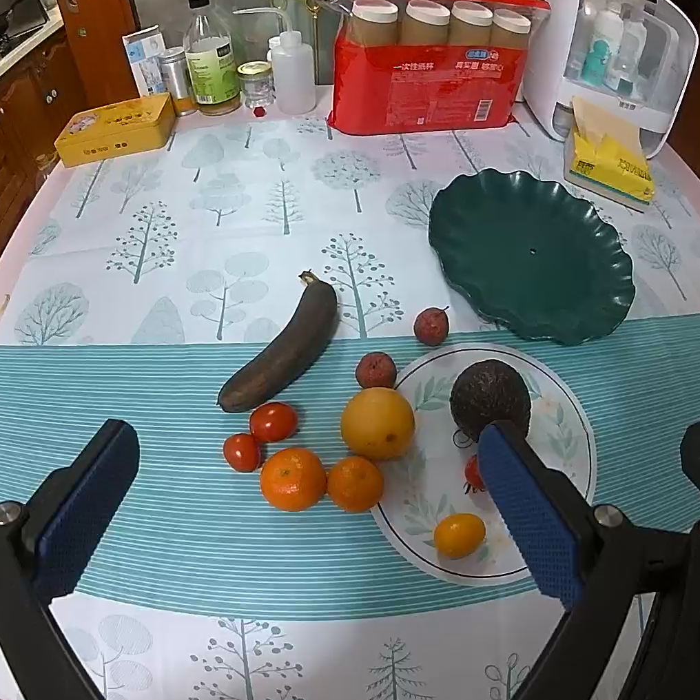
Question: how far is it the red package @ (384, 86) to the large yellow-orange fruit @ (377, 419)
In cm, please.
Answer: The distance from the red package @ (384, 86) to the large yellow-orange fruit @ (377, 419) is 40.7 cm.

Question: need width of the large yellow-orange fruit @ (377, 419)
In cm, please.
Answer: The large yellow-orange fruit @ (377, 419) is roughly 5.1 cm across.

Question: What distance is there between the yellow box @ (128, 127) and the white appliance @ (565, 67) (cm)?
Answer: The 3D distance between the yellow box @ (128, 127) and the white appliance @ (565, 67) comes to 62.7 cm.

